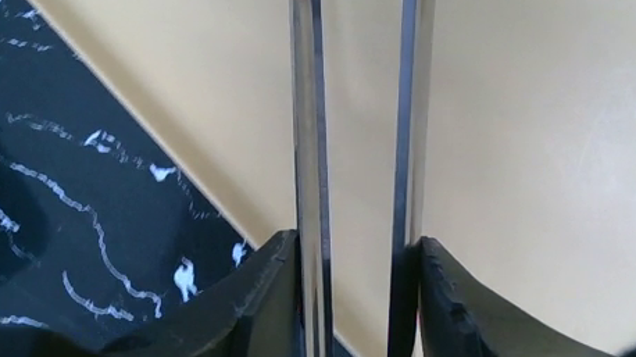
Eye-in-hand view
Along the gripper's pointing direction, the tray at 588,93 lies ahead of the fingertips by 0.054 m.
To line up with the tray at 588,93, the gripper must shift right.
